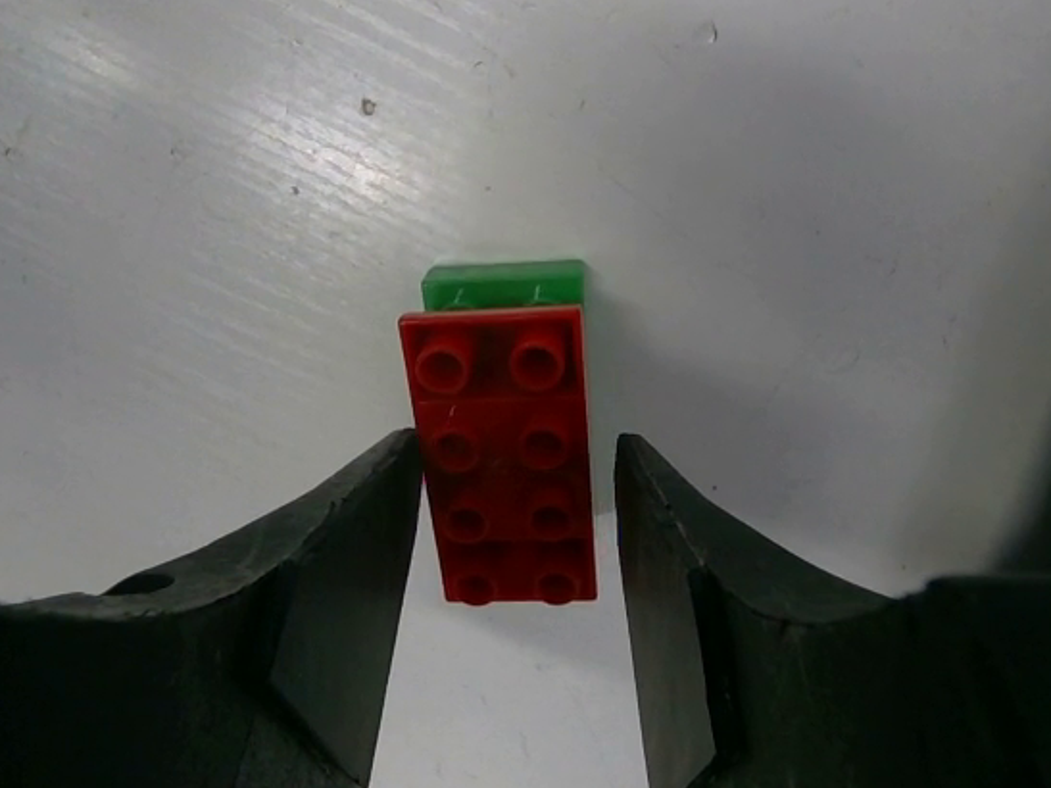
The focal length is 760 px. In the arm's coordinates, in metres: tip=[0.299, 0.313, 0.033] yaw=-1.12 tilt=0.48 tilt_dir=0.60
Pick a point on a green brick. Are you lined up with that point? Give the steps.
Green brick: pixel (508, 283)
Going straight down, the gripper lands at: (515, 451)
Error right in the image ≈ -0.001 m
Error up in the image ≈ 0.032 m
Image right, in the arm's axes = (cos(yaw), sin(yaw)) = (cos(-1.12), sin(-1.12)) = (0.436, -0.900)
Image up, in the arm's axes = (-sin(yaw), cos(yaw)) = (0.900, 0.436)
Move = error right · image right + error up · image up = -0.001 · (0.436, -0.900) + 0.032 · (0.900, 0.436) = (0.028, 0.015) m
New position = tip + move = (0.299, 0.313) + (0.028, 0.015) = (0.327, 0.328) m
Length of the move = √(0.028² + 0.015²) = 0.032 m
Lined up (within 0.02 m)? 0.032 ≥ 0.02, so no
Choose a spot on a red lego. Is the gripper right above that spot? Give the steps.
Red lego: pixel (494, 375)
Going straight down, the gripper lands at: (515, 451)
Error right in the image ≈ -0.002 m
Error up in the image ≈ 0.020 m
Image right, in the arm's axes = (cos(yaw), sin(yaw)) = (cos(-1.12), sin(-1.12)) = (0.436, -0.900)
Image up, in the arm's axes = (-sin(yaw), cos(yaw)) = (0.900, 0.436)
Move = error right · image right + error up · image up = -0.002 · (0.436, -0.900) + 0.020 · (0.900, 0.436) = (0.017, 0.011) m
New position = tip + move = (0.299, 0.313) + (0.017, 0.011) = (0.316, 0.324) m
Length of the move = √(0.017² + 0.011²) = 0.02025 m
Lined up (within 0.02 m)? 0.02025 ≥ 0.02, so no
